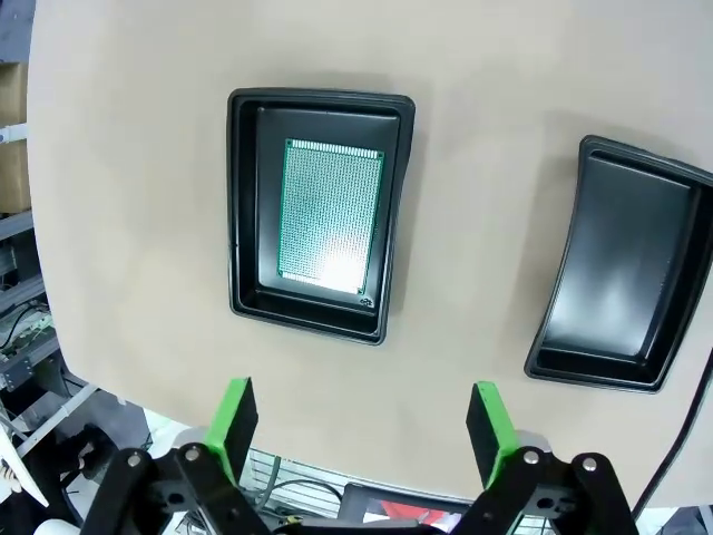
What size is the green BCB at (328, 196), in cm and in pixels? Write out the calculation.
Real span ≈ 11.8 cm
Edge pixels: (317, 284), (335, 145)
Span in the image = sqrt((335 - 317)^2 + (284 - 145)^2) = 140 px
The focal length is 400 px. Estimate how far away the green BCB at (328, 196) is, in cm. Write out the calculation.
Distance = focal length * real span / span in the image = 400 * 11.8 / 140 = 33.7 cm
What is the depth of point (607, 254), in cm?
27.3
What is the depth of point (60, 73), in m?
0.324
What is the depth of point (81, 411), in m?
2.091
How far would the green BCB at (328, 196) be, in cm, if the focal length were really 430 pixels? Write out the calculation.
Distance = focal length * real span / span in the image = 430 * 11.8 / 140 = 36.2 cm
